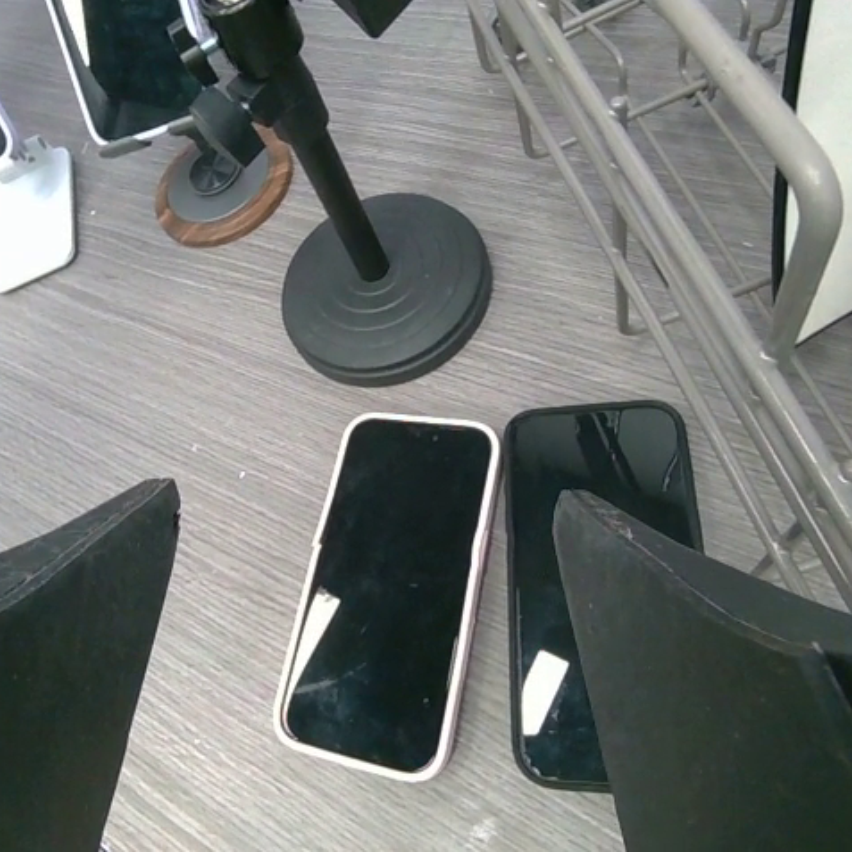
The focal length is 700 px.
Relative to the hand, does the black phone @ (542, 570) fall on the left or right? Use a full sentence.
Aligning the TCP with the black phone @ (542, 570) requires a shift to the right.
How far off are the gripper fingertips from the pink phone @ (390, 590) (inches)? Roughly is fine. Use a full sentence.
From the fingertips, the distance to the pink phone @ (390, 590) comes to 6 in.
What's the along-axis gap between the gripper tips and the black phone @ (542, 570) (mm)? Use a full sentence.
Along where the gripper points, the separation between its tips and the black phone @ (542, 570) is 53 mm.
